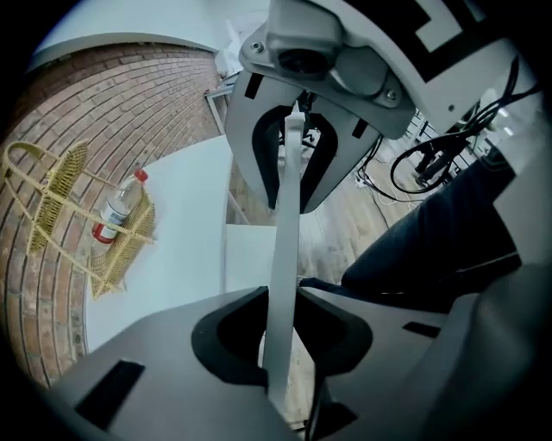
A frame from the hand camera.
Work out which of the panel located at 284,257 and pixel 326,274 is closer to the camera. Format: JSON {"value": "panel located at 284,257"}
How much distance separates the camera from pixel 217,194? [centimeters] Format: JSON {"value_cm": 24.1}
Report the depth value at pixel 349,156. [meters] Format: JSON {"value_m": 0.077}
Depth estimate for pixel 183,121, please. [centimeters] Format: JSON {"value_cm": 81.6}
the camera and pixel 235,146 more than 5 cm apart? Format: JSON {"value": true}
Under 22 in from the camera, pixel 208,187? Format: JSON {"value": true}
